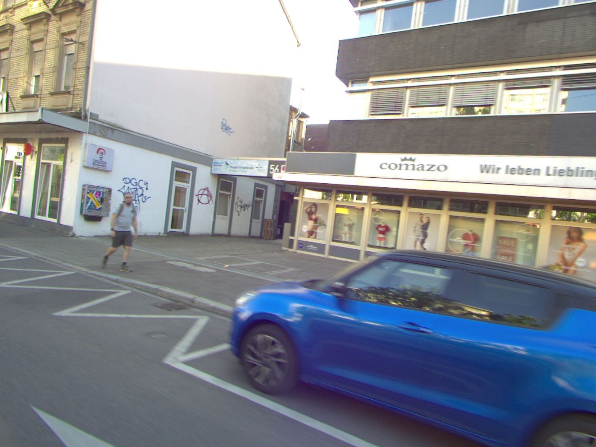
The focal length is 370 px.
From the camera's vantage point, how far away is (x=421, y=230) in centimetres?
1295

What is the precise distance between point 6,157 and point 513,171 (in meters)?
19.6

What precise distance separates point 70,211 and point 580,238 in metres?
16.7

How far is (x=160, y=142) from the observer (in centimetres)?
1586

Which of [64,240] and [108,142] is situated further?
[108,142]

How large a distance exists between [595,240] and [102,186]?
16425mm

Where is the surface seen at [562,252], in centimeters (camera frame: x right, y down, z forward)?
(796, 84, 1073)

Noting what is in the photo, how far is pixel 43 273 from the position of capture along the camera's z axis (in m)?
7.43

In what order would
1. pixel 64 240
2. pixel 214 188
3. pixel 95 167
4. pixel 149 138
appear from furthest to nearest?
pixel 214 188 > pixel 149 138 > pixel 95 167 > pixel 64 240

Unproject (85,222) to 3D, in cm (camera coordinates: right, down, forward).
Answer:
(-769, -1, 1369)

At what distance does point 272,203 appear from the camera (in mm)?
23054

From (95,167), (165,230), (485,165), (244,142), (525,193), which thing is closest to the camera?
(525,193)

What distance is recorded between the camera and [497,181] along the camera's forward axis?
10549 mm

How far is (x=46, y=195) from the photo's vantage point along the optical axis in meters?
14.7

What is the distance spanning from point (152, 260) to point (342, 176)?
691 centimetres

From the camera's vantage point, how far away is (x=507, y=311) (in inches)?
104

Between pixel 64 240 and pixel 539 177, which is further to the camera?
pixel 64 240

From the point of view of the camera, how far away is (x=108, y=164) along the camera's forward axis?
45.9 feet

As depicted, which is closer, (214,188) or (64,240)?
(64,240)

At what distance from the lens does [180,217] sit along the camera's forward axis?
18018 mm

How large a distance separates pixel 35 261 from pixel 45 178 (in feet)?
24.8

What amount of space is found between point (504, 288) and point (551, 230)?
34.0 feet

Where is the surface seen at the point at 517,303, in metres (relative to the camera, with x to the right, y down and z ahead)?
(1.60, 0.56, 2.60)
